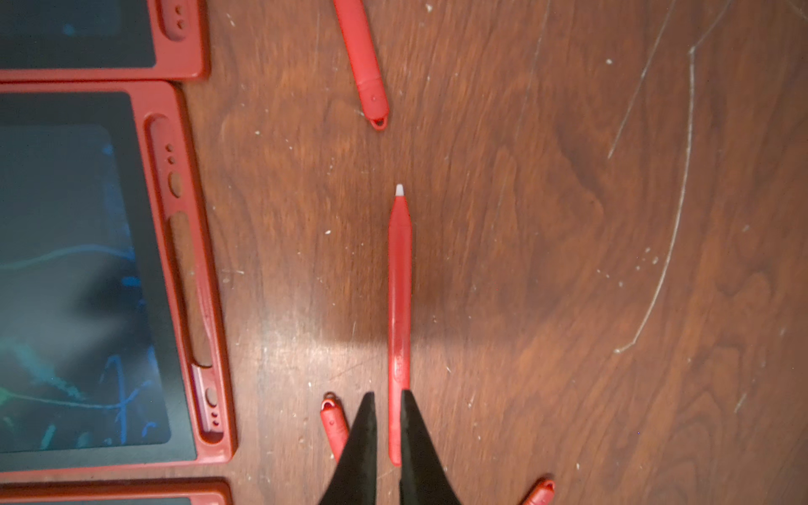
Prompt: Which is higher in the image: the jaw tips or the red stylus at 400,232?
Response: the red stylus at 400,232

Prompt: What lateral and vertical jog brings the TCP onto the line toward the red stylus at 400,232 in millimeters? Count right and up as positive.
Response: +2, +47

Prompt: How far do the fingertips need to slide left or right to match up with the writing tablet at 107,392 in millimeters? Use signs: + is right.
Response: -116

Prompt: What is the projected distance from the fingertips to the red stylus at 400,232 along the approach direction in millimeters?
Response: 33

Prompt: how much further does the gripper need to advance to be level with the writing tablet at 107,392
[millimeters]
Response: 15

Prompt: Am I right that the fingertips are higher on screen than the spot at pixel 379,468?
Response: yes

